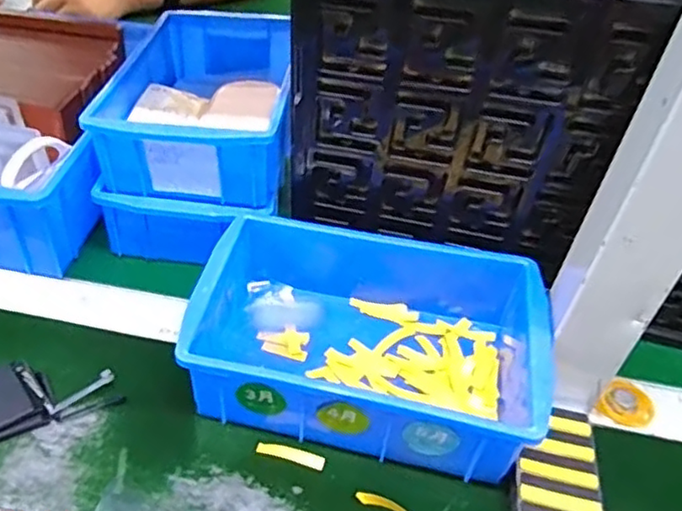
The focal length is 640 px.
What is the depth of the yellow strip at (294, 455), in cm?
37.4
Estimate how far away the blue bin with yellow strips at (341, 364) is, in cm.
40.0
